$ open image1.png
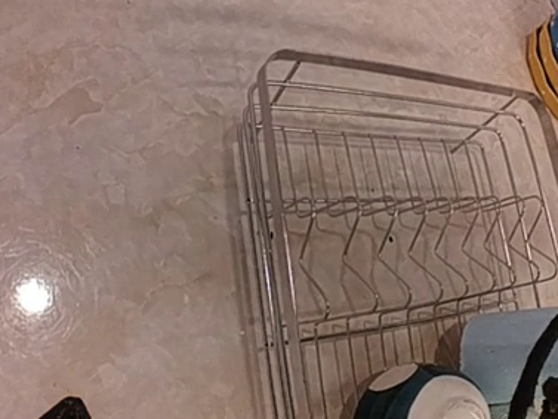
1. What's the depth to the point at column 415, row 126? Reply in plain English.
Seen from the camera, the point at column 415, row 126 lies at a depth of 52.9 centimeters.
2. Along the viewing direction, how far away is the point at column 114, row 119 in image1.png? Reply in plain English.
The point at column 114, row 119 in image1.png is at a depth of 39.3 centimeters.
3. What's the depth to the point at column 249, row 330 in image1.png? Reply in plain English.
From where the picture was taken, the point at column 249, row 330 in image1.png is about 39.2 centimeters away.
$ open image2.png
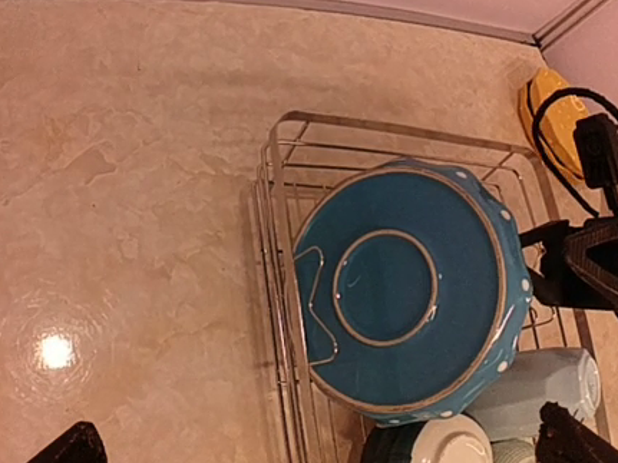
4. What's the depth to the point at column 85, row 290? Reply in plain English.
From the lens, the point at column 85, row 290 is about 35.8 centimeters away.
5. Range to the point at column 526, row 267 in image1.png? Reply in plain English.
The camera is separated from the point at column 526, row 267 in image1.png by 54.7 centimeters.
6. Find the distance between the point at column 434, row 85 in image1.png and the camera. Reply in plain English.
The point at column 434, row 85 in image1.png has a depth from the camera of 56.1 centimeters.
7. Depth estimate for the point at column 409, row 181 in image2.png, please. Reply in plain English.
Seen from the camera, the point at column 409, row 181 in image2.png lies at a depth of 35.3 centimeters.
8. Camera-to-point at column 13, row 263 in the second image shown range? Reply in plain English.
As far as I can tell, the point at column 13, row 263 in the second image shown is 33.8 centimeters from the camera.
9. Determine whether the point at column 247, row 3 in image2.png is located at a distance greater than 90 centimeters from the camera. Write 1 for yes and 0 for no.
0
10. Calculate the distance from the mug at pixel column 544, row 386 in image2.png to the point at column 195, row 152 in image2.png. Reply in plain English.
Measured in 3D, the distance from the mug at pixel column 544, row 386 in image2.png to the point at column 195, row 152 in image2.png is 36.1 centimeters.
